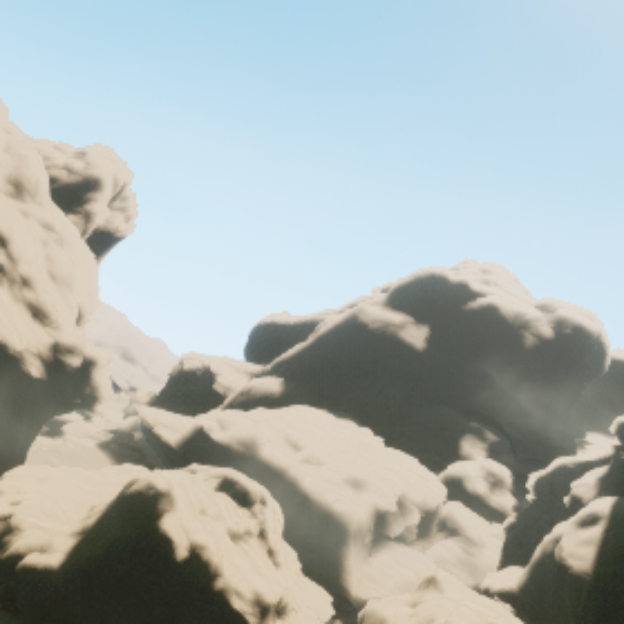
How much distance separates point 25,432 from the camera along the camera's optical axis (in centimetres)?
7774

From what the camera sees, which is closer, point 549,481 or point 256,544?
point 256,544

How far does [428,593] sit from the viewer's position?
44339 mm

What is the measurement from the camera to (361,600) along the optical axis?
249 feet

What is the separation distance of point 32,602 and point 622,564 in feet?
111

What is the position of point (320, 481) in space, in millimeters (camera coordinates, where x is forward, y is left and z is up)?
(84501, 17, -17605)

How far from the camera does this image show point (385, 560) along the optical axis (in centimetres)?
8082

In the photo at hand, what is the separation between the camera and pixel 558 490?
6498 centimetres

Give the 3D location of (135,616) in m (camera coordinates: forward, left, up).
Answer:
(46.67, 11.29, -17.97)

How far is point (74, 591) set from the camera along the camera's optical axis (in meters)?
44.7

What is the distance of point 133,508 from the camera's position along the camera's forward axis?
46.3 metres

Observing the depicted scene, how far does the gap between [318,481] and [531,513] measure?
80.8ft

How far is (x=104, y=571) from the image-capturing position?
151ft

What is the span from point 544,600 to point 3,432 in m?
53.1

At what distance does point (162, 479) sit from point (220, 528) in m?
5.03

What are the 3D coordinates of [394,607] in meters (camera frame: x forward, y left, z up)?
(43.90, -3.85, -15.36)

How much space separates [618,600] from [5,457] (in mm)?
56955

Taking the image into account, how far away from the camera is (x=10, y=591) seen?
46.7 metres

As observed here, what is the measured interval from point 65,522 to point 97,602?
571 cm
